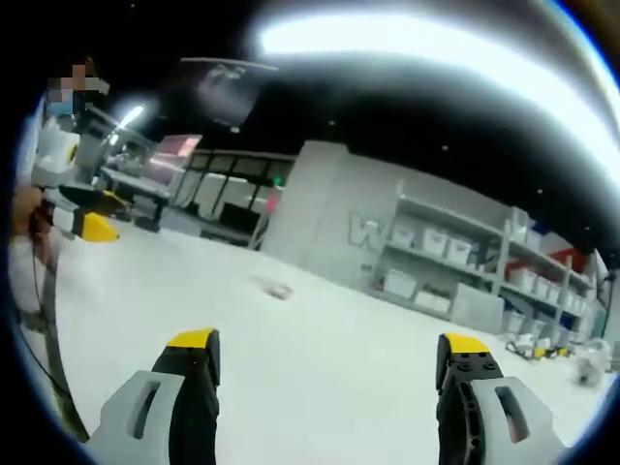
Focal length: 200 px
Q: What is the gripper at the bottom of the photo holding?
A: The gripper is open and isn't holding anything.
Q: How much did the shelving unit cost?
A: Can't tell from the photo.
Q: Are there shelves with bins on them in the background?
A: Yes, there are.
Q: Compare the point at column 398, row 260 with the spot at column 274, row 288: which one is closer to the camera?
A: The spot at column 274, row 288.
